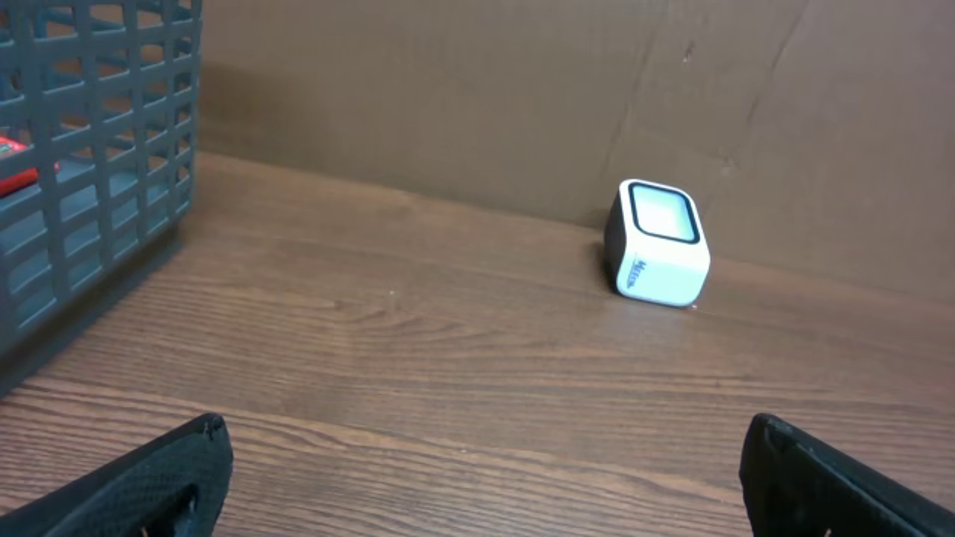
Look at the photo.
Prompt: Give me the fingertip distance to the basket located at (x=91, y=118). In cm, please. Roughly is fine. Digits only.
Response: 28

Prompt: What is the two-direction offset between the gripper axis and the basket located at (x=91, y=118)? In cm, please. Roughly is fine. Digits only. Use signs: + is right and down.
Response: [-20, -3]

